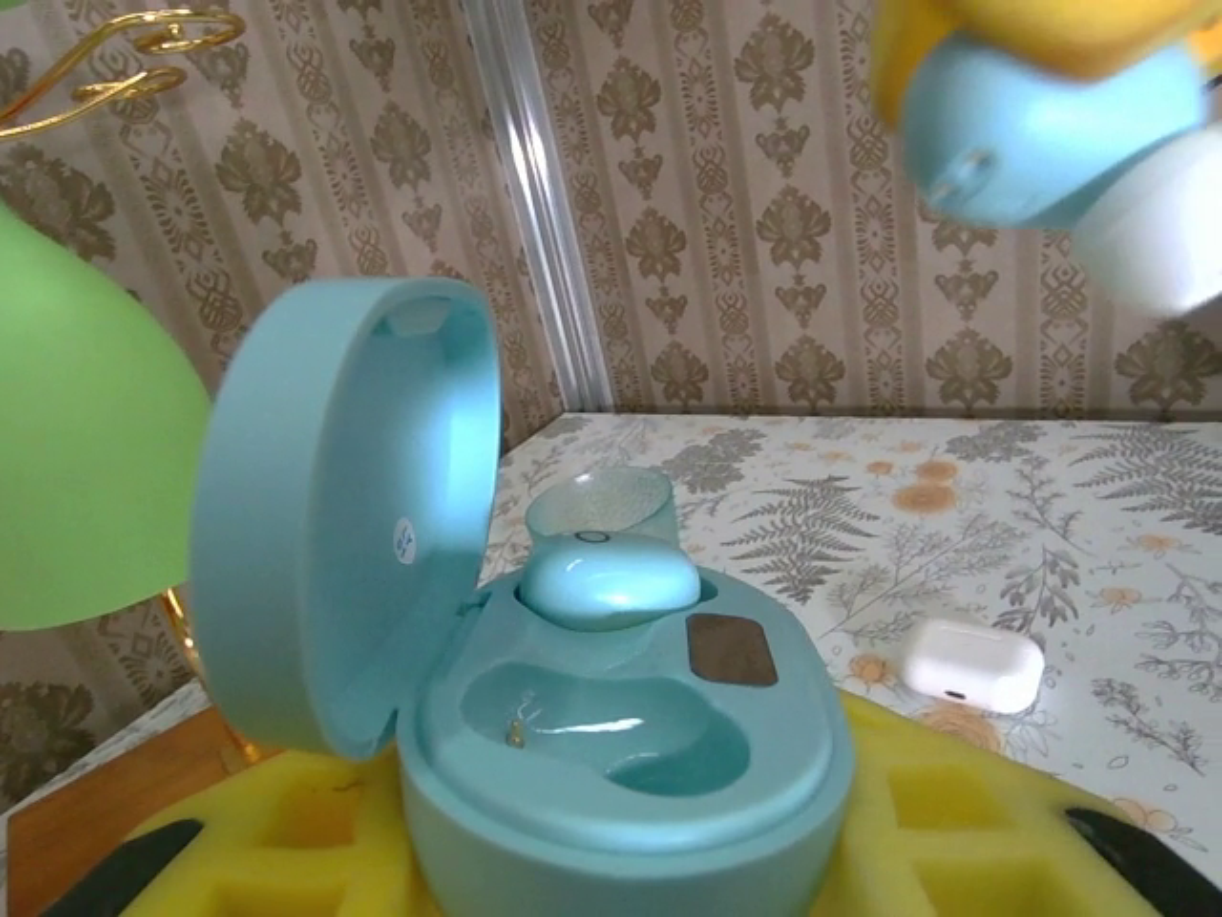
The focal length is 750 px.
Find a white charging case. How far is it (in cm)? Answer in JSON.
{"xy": [969, 663], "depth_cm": 33.1}
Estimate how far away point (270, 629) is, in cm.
4.7
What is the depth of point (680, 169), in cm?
68.9
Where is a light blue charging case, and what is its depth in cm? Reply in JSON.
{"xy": [669, 774], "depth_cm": 6.3}
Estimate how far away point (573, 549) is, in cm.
8.7
